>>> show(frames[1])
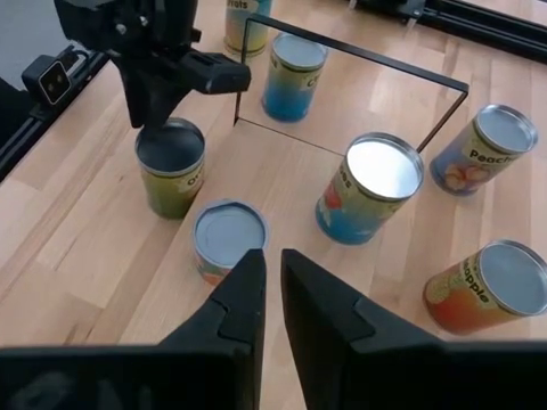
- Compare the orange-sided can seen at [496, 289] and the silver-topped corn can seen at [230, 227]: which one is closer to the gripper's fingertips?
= silver-topped corn can
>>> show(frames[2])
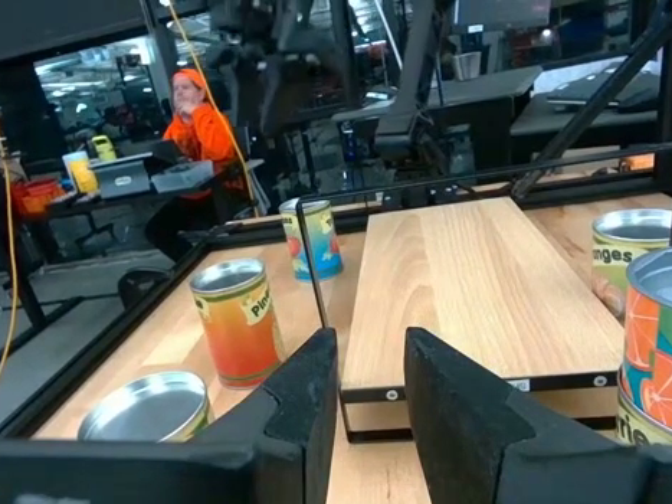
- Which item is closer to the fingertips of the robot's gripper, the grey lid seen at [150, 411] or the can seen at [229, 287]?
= grey lid
